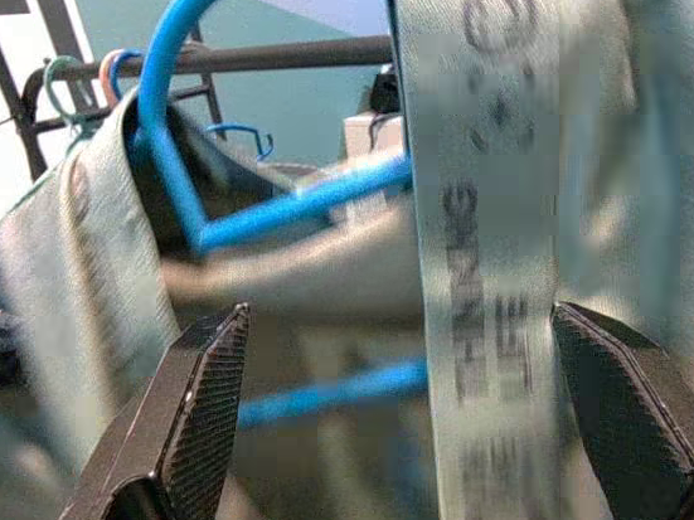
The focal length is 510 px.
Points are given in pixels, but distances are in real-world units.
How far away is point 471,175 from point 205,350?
5.8 cm

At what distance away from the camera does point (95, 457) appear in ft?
0.234

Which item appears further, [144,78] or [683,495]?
[144,78]

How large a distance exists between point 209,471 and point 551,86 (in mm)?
91

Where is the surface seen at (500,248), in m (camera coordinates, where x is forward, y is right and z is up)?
(0.103, 0.031, 0.002)

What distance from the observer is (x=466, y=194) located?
0.100 meters

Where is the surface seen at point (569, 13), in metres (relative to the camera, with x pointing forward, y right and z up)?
(0.093, 0.041, 0.045)

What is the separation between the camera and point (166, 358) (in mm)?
88

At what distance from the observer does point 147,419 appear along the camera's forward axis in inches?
2.99

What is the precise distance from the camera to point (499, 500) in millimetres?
113

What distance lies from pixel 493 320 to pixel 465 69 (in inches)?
1.97

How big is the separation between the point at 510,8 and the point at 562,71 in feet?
0.050

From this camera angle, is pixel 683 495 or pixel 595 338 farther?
pixel 595 338

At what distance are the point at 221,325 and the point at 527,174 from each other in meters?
0.065

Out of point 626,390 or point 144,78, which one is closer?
point 626,390

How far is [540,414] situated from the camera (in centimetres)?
11.0

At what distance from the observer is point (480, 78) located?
9.4cm

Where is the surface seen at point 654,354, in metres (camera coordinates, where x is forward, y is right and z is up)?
(0.084, 0.051, -0.016)

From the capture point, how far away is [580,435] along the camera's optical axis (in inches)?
3.96

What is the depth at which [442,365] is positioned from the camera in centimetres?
10.8

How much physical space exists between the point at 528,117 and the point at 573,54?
1.4cm
